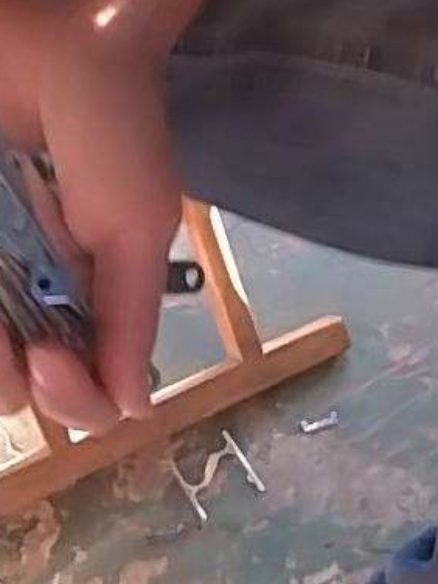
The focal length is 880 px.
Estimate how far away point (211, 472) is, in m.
0.59
